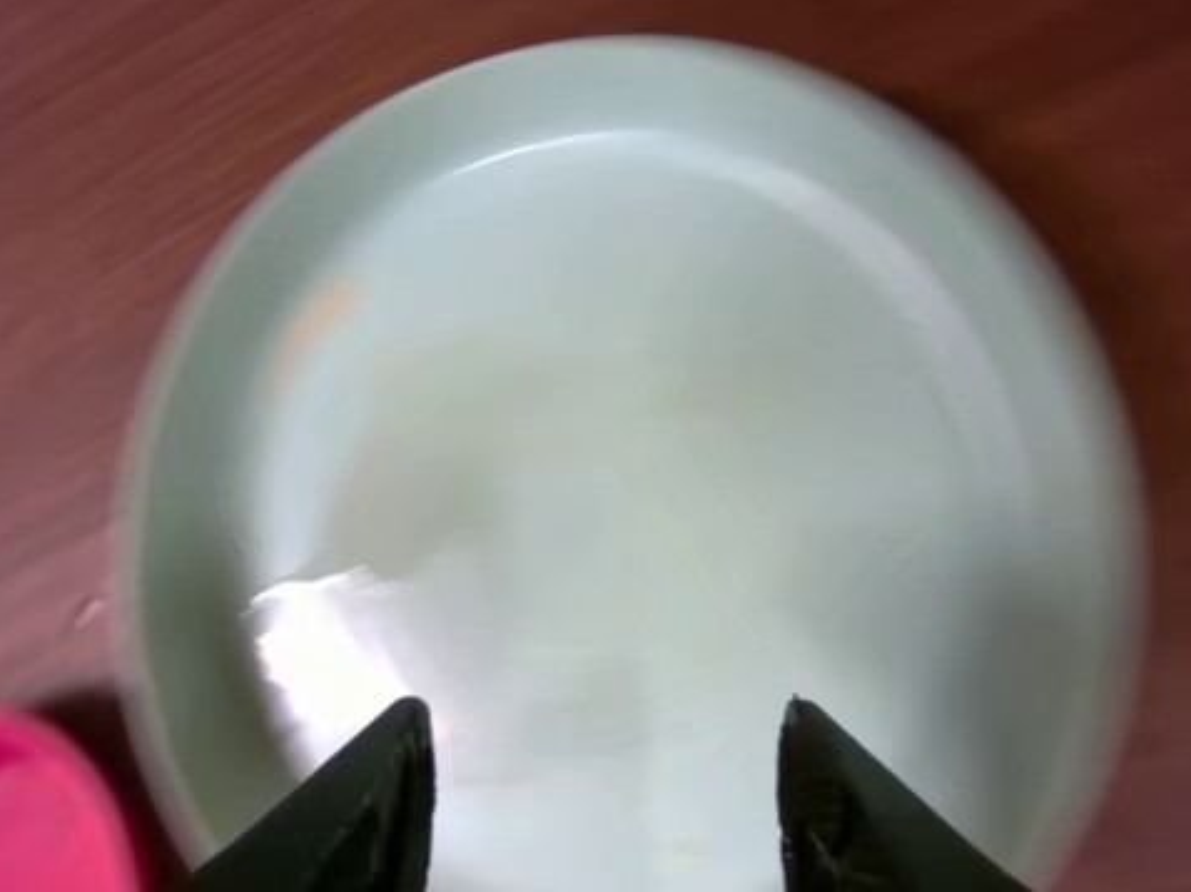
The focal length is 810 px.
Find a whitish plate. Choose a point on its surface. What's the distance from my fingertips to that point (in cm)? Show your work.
Where the fingertips would meet: pixel (604, 737), depth ≈ 9.5 cm
Whitish plate: pixel (631, 389), depth ≈ 16.7 cm
Ahead = object depth − fingertip depth = 16.7 − 9.5 = 7.2 cm
Right of the fingertips ≈ 0.6 cm
Down from the fingertips ≈ -4.5 cm
Straight-line distance = √(ahead² + right² + down²) = √(7.2² + 0.6² + (-4.5)²) = 8.5 cm
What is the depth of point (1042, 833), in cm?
13.0
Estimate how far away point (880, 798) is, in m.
0.068
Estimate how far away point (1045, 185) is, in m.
0.157
